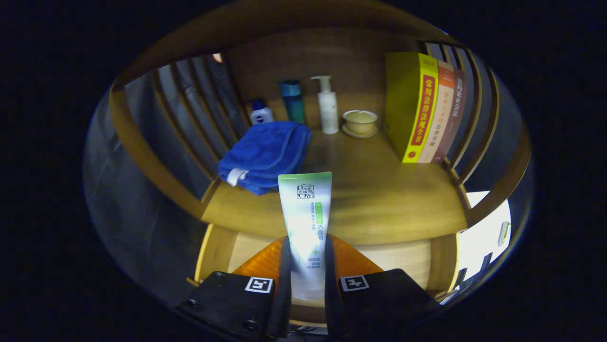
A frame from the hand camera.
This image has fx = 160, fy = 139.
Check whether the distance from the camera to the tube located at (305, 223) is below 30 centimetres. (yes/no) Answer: yes
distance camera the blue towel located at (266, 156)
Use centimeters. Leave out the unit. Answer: 30.1
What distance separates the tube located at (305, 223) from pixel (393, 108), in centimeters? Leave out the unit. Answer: 40.2
